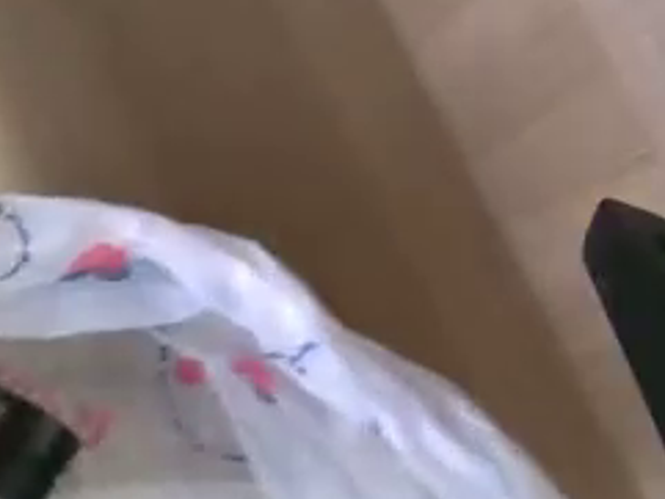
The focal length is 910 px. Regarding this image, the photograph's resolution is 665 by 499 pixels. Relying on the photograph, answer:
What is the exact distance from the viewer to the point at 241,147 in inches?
15.88

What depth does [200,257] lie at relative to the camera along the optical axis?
0.973 ft

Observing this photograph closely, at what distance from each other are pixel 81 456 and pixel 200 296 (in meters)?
0.090

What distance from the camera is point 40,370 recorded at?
33.3 cm

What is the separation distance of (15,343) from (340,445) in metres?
0.128

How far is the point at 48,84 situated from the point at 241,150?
0.089m

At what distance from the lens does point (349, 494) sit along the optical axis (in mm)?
315

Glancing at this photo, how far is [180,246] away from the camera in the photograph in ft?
0.972

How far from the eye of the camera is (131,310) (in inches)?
13.69

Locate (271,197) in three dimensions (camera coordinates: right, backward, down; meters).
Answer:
(-0.028, -0.405, -0.023)

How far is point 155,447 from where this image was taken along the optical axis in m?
0.348

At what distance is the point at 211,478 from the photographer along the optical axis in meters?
0.351

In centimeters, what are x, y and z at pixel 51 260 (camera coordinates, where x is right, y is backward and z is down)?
(-10.2, -31.4, 0.4)

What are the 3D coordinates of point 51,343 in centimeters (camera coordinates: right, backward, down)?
(-10.9, -33.7, 3.6)

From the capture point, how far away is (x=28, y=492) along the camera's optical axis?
1.041ft
